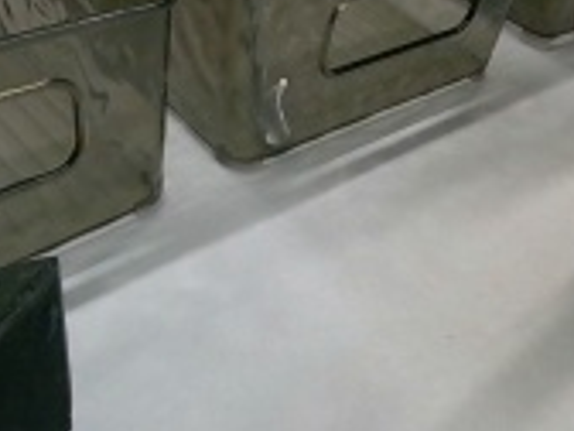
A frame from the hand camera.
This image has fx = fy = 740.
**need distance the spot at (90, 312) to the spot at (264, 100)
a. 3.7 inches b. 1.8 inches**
a.

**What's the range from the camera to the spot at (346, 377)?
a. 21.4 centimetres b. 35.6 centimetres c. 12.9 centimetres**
a.

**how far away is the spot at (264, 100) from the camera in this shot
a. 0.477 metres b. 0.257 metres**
b.

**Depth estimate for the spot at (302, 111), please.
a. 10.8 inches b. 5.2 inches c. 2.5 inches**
a.

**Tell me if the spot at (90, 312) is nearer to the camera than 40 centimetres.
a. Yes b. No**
a.

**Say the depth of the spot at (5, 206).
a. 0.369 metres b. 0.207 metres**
b.

